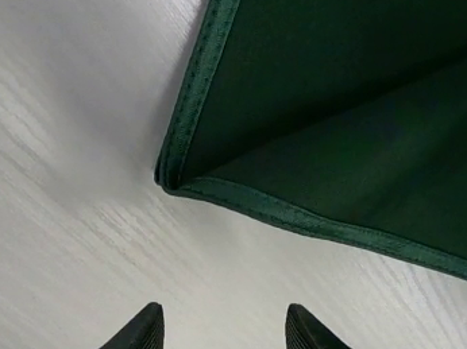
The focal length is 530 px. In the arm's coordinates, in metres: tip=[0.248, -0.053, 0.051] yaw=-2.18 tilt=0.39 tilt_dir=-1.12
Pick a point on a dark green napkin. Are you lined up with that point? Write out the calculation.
Dark green napkin: pixel (436, 97)
Going straight down, the gripper lands at: (199, 242)
Error right in the image ≈ 0.077 m
Error up in the image ≈ 0.049 m
Image right, in the arm's axes = (cos(yaw), sin(yaw)) = (cos(-2.18), sin(-2.18)) = (-0.572, -0.820)
Image up, in the arm's axes = (-sin(yaw), cos(yaw)) = (0.820, -0.572)
Move = error right · image right + error up · image up = 0.077 · (-0.572, -0.820) + 0.049 · (0.820, -0.572) = (-0.004, -0.091) m
Target = tip + move = (0.248, -0.053) + (-0.004, -0.091) = (0.244, -0.144) m
Distance to move = √((-0.004)² + (-0.091)²) = 0.091 m
Lined up (within 0.02 m)? 0.091 ≥ 0.02, so no
